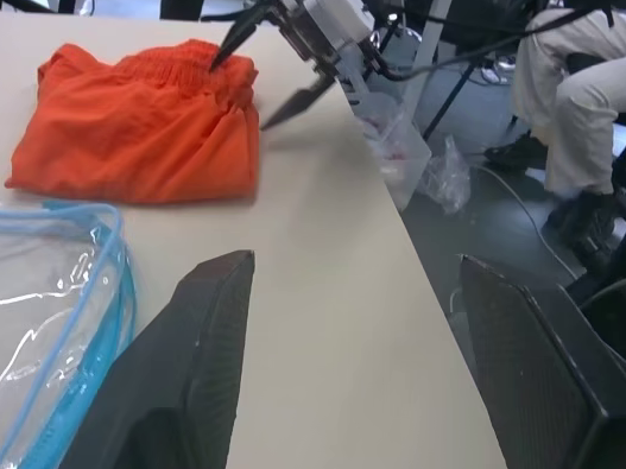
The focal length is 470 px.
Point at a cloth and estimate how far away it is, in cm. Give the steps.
Position in the image: (150, 128)
Edge pixels: (30, 121), (258, 121)
Apparent span = 258 - 30 = 228 px
Real span ≈ 16.9 cm
Depth = focal length · real span / apparent span = 470 · 16.9 / 228 = 34.8 cm
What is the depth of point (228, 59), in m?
0.398
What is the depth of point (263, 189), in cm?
35.2
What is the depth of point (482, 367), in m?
0.090
